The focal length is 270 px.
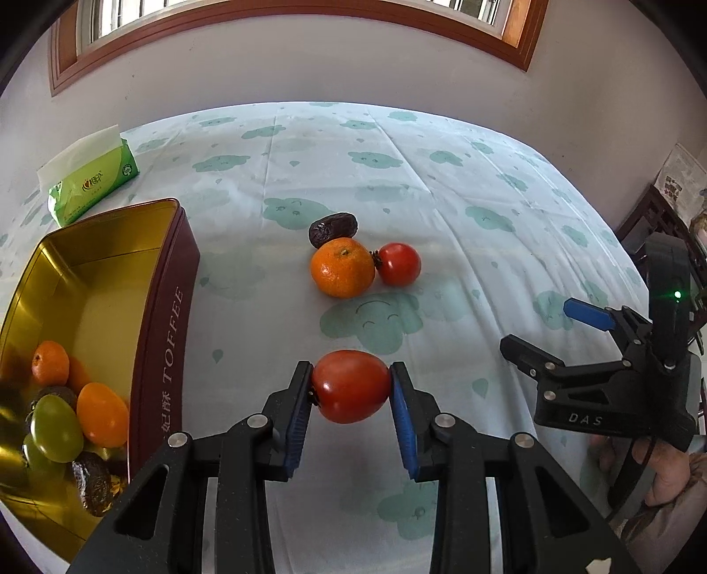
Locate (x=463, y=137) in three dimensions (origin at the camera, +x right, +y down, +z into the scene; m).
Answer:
(0.215, -0.313, 0.425)

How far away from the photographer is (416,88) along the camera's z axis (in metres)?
0.589

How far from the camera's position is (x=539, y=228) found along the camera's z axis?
0.927 feet

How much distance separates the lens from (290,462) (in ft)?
0.221

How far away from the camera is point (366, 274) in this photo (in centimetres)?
16.7

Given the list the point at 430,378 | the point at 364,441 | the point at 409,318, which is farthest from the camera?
the point at 409,318

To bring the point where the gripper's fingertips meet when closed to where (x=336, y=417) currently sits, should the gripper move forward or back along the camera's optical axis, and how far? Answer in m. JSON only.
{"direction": "back", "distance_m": 0.027}

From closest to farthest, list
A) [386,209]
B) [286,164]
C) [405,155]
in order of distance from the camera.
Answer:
[386,209]
[286,164]
[405,155]

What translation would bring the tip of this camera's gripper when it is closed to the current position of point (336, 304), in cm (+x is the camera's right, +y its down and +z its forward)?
(-1.0, -3.2, 4.8)

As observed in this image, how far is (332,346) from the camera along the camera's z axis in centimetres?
16.2

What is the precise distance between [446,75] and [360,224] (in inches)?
28.42

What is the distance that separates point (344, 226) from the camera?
184mm

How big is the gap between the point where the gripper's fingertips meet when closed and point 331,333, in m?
0.041

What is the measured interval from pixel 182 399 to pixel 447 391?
160 mm

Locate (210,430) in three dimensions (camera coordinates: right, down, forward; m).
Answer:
(-0.078, 0.071, 0.123)

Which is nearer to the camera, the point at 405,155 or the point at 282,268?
the point at 282,268

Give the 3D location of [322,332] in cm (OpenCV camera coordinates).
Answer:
(-1.8, 2.0, 16.7)

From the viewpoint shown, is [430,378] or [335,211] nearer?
[430,378]

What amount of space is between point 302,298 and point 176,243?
0.091 metres

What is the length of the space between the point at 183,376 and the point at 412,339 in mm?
146

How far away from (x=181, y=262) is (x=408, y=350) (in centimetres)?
15.6

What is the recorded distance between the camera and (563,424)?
0.323 ft

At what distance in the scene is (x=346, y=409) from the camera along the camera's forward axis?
3.93 inches

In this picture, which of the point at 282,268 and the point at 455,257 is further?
the point at 455,257

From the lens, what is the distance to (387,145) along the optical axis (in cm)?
33.5

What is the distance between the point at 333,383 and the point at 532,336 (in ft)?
0.577

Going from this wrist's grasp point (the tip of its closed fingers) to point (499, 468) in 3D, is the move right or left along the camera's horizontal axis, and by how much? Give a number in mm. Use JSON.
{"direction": "right", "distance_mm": 44}
